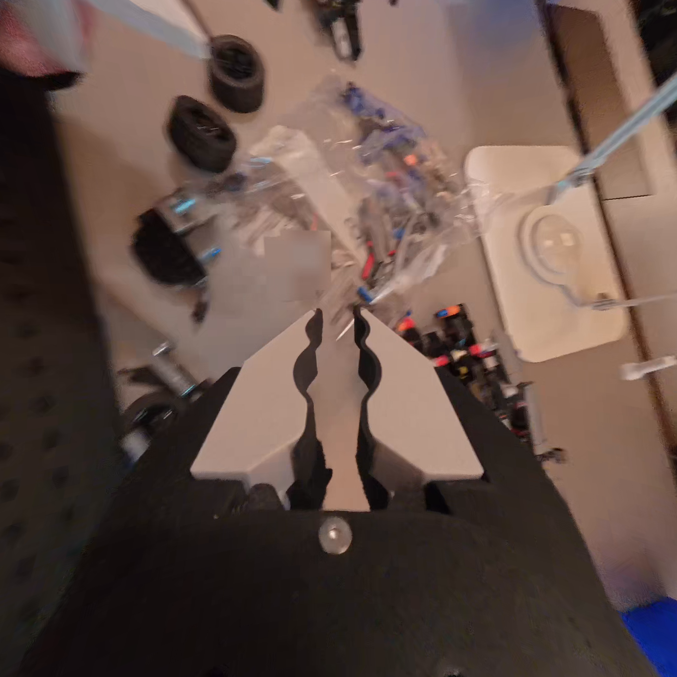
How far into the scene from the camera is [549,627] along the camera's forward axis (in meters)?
0.040

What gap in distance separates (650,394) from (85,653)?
0.473m

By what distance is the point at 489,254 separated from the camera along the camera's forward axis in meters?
0.278

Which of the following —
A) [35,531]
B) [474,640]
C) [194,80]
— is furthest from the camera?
[194,80]

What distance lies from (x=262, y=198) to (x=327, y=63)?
0.149 metres

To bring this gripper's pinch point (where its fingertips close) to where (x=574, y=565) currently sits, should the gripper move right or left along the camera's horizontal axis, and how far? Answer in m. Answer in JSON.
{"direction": "right", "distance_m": 0.041}

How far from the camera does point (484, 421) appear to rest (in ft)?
0.249

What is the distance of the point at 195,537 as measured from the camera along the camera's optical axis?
4.9 centimetres

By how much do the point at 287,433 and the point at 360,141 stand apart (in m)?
0.275

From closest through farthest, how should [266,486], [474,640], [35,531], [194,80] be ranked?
1. [474,640]
2. [266,486]
3. [35,531]
4. [194,80]

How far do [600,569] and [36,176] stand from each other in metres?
0.553

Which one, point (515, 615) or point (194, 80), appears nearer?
point (515, 615)

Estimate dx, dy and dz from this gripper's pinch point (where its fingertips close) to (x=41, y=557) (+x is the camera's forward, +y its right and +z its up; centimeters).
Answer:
(0.2, -16.2, -13.4)

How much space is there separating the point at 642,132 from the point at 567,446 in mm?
416

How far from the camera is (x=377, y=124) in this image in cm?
25.5

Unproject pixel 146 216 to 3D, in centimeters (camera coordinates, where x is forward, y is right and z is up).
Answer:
(19.6, -13.2, 8.4)

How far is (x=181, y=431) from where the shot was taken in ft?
0.237

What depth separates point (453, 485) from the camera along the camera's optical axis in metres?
0.061

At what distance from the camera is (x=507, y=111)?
1.012ft

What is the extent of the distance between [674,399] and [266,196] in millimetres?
491

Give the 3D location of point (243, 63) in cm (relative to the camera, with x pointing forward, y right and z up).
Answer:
(21.7, -7.3, 21.0)

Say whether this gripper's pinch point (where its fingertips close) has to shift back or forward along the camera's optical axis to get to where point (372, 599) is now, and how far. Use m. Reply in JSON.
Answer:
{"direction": "back", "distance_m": 0.110}

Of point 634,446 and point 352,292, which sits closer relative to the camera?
point 352,292

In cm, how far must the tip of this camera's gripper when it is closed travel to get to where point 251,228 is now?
12.2

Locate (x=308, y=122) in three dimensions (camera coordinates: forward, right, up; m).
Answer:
(0.246, -0.026, 0.187)

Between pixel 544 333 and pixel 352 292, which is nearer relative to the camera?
pixel 352 292

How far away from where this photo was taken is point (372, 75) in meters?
0.268
